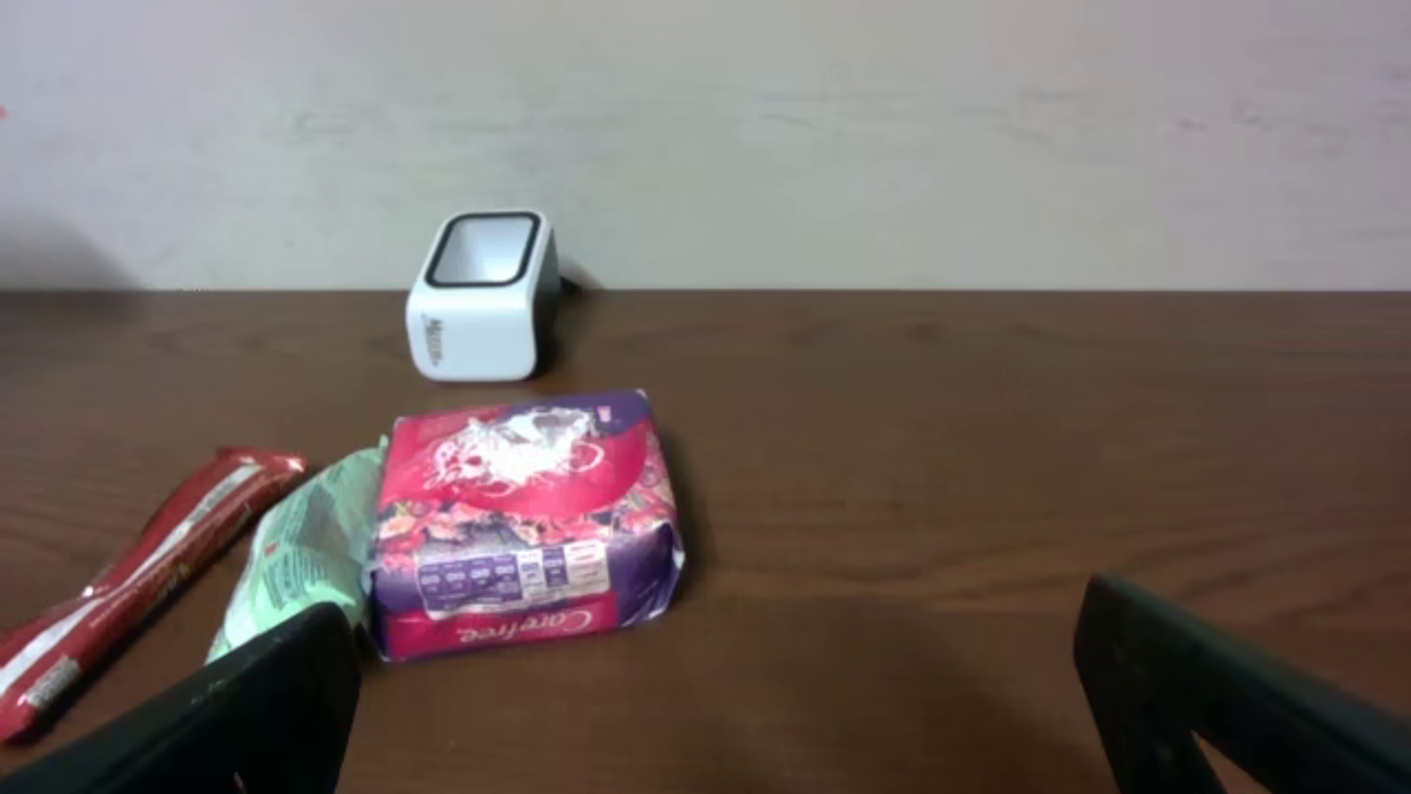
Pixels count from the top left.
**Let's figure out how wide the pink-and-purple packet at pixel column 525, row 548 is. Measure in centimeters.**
Approx. 12.1 cm

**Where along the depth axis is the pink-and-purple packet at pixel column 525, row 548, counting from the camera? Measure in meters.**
Approx. 0.280 m

